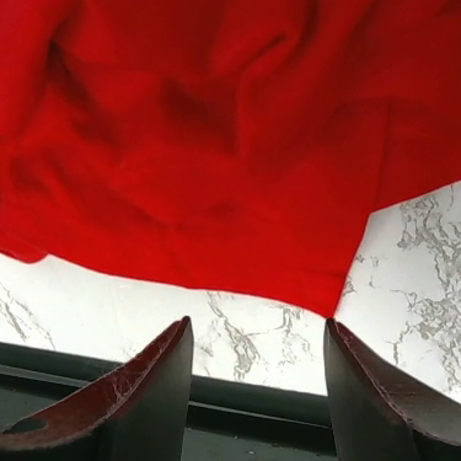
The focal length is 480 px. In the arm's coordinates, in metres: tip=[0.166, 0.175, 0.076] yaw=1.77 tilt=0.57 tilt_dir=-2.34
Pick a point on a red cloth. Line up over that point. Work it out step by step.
Red cloth: pixel (189, 128)
Where the gripper would land: (306, 262)
Offset right in the picture: about -0.033 m
Offset up in the picture: about 0.057 m
Picture right, in the arm's axes = (cos(yaw), sin(yaw)) = (cos(1.77), sin(1.77)) = (-0.198, 0.980)
Picture up, in the arm's axes = (-sin(yaw), cos(yaw)) = (-0.980, -0.198)
Move = offset right * picture right + offset up * picture up = -0.033 * (-0.198, 0.980) + 0.057 * (-0.980, -0.198) = (-0.049, -0.044) m
Goal = tip + move = (0.166, 0.175) + (-0.049, -0.044) = (0.117, 0.131) m
Length of the move = sqrt((-0.049)^2 + (-0.044)^2) = 0.066 m
Lined up before moving (within 0.02 m)? 0.066 >= 0.02, so no
